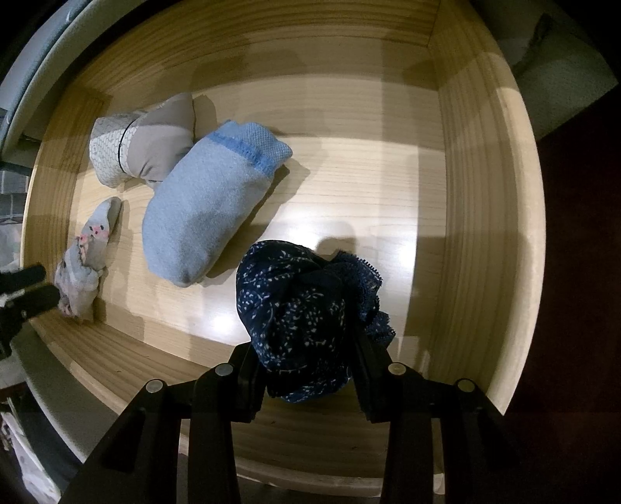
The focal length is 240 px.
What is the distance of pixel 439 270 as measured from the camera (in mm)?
132

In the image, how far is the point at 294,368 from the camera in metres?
0.08

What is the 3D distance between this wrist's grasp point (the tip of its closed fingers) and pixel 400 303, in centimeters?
5.7

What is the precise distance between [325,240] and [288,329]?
7.6 cm

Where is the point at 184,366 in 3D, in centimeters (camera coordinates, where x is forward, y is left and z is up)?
(15.5, 9.5, -8.1)

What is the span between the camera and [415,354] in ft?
0.44

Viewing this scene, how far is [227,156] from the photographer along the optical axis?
11.2 cm

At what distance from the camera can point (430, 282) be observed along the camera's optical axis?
0.437 feet

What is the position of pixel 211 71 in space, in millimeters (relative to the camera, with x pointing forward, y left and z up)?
(148, 84, 168)

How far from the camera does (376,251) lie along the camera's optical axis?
0.14 m

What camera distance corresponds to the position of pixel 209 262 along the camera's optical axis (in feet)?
0.43

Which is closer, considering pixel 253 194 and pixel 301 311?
pixel 301 311

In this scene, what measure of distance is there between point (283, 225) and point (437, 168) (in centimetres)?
10.7

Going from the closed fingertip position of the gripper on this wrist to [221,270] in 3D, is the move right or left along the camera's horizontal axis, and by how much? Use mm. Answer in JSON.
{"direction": "left", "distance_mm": 59}

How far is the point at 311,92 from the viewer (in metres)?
0.14

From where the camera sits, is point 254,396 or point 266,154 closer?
point 254,396

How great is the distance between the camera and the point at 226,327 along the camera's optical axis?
15.4cm

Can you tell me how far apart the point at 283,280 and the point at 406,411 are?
2.36 inches

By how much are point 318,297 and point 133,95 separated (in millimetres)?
281

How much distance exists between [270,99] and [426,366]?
21.3 cm

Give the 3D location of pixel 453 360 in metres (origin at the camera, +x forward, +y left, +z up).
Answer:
(0.097, -0.074, -0.050)

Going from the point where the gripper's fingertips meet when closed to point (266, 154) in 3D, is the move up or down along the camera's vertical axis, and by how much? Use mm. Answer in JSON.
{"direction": "up", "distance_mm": 93}

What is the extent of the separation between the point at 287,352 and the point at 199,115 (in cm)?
18.7

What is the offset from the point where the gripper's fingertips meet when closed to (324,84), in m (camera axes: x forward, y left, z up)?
(0.008, -0.011, 0.164)
